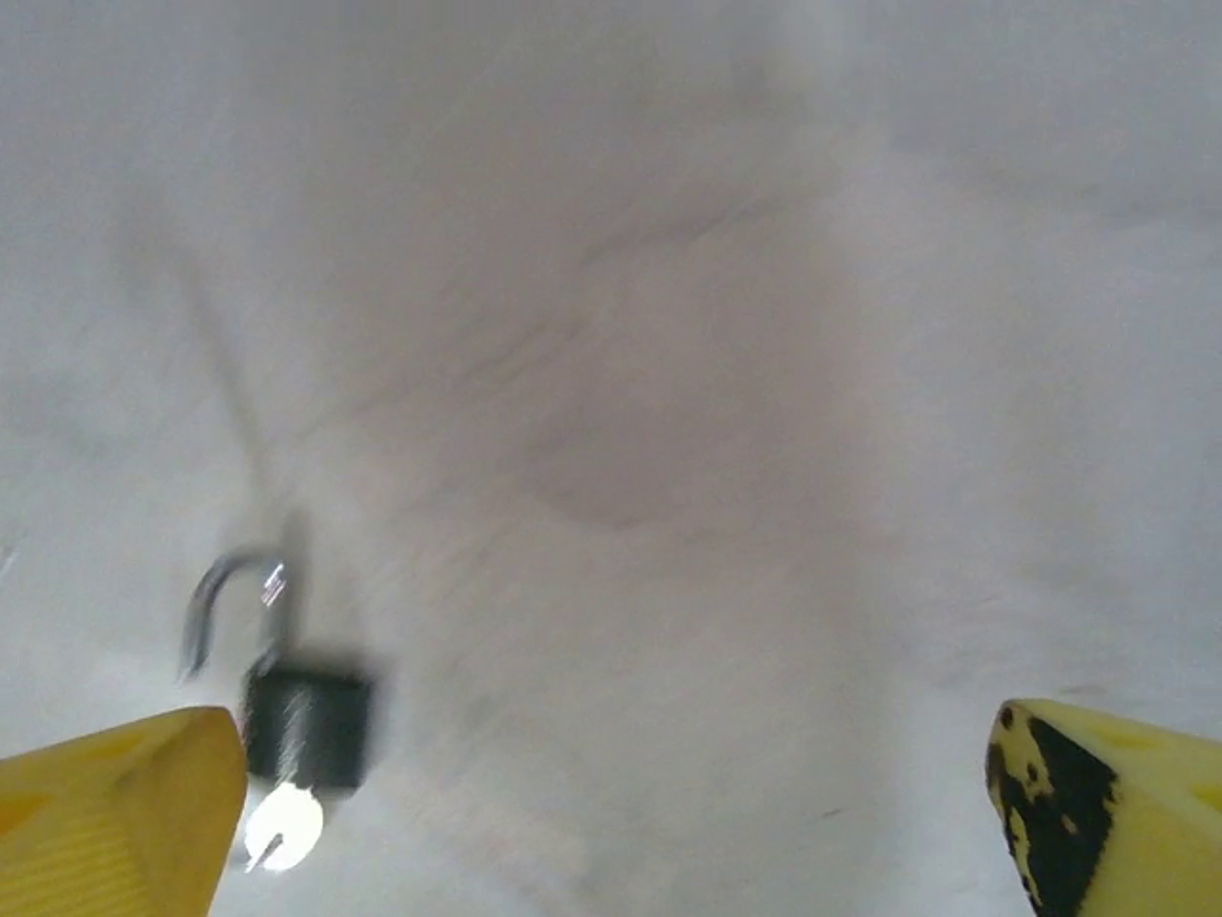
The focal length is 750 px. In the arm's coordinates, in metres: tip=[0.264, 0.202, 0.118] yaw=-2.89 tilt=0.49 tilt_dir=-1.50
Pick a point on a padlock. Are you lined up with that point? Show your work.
Padlock: at (308, 707)
Where the gripper would land: (573, 602)
Gap right in the image ≈ -0.070 m
Gap up in the image ≈ -0.026 m
Image right, in the arm's axes = (cos(yaw), sin(yaw)) = (cos(-2.89), sin(-2.89)) = (-0.969, -0.249)
Image up, in the arm's axes = (-sin(yaw), cos(yaw)) = (0.249, -0.969)
Move = gap right * image right + gap up * image up = -0.070 * (-0.969, -0.249) + (-0.026) * (0.249, -0.969) = (0.061, 0.043) m
Goal = tip + move = (0.264, 0.202) + (0.061, 0.043) = (0.325, 0.245) m
Distance to move = sqrt(0.061^2 + 0.043^2) = 0.075 m
Lined up (within 0.02 m)? 0.075 >= 0.02, so no
